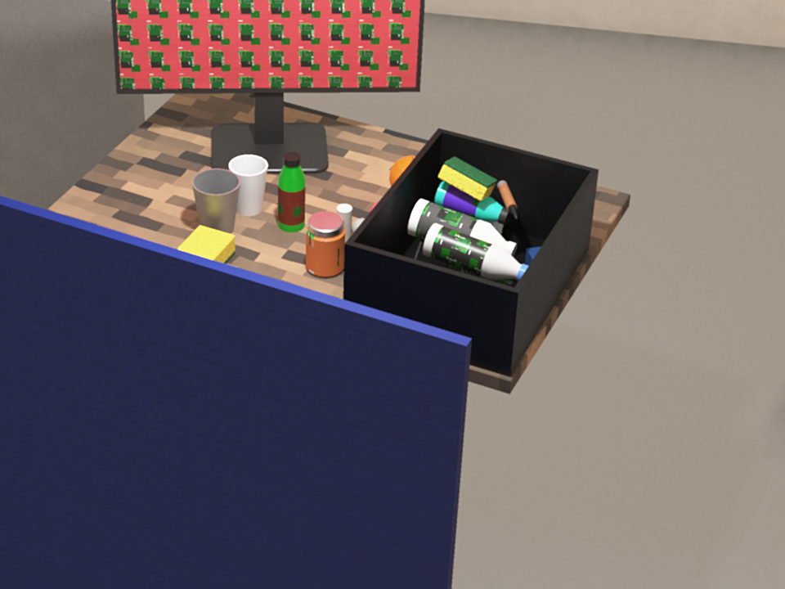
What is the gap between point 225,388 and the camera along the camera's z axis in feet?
9.440

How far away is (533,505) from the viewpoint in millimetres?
3813

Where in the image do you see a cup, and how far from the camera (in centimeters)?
[217, 198], 319.2 centimeters

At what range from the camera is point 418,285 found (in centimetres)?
294.6

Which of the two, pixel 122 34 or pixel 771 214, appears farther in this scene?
pixel 771 214

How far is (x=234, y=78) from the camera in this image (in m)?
3.392

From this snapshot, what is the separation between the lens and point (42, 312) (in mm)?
2958

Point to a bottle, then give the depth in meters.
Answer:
[471,204], 3.172 meters

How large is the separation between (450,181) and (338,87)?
0.387 meters

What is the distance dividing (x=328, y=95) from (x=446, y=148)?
1907 millimetres

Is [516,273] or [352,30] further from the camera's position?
[352,30]

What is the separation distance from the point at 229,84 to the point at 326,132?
0.807 ft

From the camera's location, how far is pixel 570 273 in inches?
125.25

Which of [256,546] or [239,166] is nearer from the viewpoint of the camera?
[256,546]

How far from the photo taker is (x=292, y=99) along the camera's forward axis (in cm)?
510.0

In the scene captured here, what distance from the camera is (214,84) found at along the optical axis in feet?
11.144

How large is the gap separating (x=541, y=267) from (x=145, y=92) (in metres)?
0.883

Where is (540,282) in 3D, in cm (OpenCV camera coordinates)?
(24.1, -1.9, 298.8)

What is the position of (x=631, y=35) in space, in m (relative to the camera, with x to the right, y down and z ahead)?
(0.714, -0.773, 5.474)
